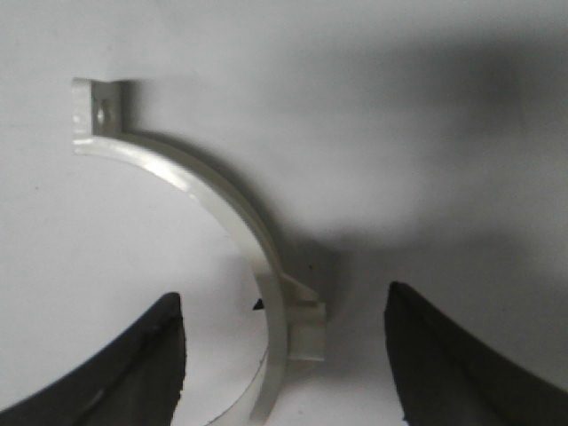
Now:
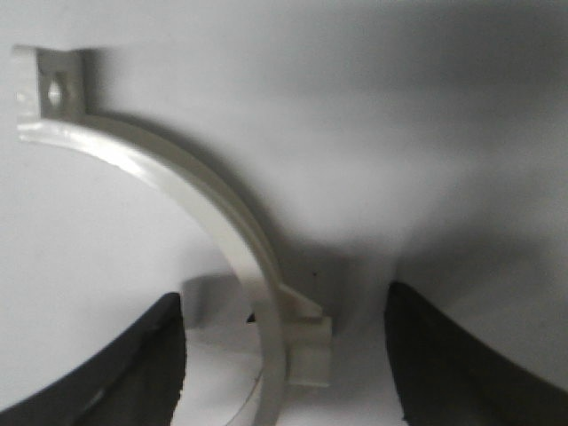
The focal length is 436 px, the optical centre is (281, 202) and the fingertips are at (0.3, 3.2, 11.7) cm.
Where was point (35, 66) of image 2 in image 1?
[89, 94]
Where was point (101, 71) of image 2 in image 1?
[136, 98]
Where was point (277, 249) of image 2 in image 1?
[278, 245]
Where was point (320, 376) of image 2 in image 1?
[317, 351]
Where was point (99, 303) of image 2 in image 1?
[127, 293]
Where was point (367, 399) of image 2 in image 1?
[361, 376]
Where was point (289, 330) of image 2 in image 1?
[290, 312]
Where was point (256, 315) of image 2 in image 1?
[262, 301]
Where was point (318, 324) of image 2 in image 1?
[314, 307]
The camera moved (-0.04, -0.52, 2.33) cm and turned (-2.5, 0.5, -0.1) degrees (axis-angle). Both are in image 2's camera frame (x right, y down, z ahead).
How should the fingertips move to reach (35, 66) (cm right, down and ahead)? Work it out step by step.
In image 1: (89, 94)
Lens distortion: small
Without the rotation = (89, 94) rotated by (2.5, -0.5, 0.1) degrees = (82, 73)
Shift in x = 82 - 35 = 47 px
Pixels from centre = 82 - 281 = -199 px
Depth = (focal length * move right - pixels from centre * move ahead) / shift = (436 * (-0.04) - (-199) * 2.33) / 47 = (-17.44 - (-463.67)) / 47 = 446.23 / 47 = 9.5 cm
Right of the camera = (x - centre x) * depth / focal length = (35 - 281) * 9.5 / 436 = -5.4 cm
Down from the camera = (y - centre y) * depth / focal length = (66 - 202) * 9.5 / 436 = -3.0 cm
Offset = (right, down, depth) - fingertips = (-5.4, -3.0, 9.5) - (0.3, 3.2, 11.7) = (-5.7, -6.2, -2.2) cm
Between the fingers? no
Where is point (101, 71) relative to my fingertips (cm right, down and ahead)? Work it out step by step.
In image 1: (136, 98)
Lens distortion: small
Without the rotation = (136, 98) rotated by (2.5, -0.5, 0.1) degrees = (130, 77)
Shift in x = 130 - 101 = 29 px
Pixels from centre = 130 - 281 = -151 px
Depth = (focal length * move right - pixels from centre * move ahead) / shift = (436 * (-0.04) - (-151) * 2.33) / 29 = (-17.44 - (-351.83)) / 29 = 334.39 / 29 = 11.5 cm
Right of the camera = (x - centre x) * depth / focal length = (101 - 281) * 11.5 / 436 = -4.7 cm
Down from the camera = (y - centre y) * depth / focal length = (71 - 202) * 11.5 / 436 = -3.5 cm
Offset = (right, down, depth) - fingertips = (-4.7, -3.5, 11.5) - (0.3, 3.2, 11.7) = (-5.0, -6.7, -0.2) cm
Between the fingers? no
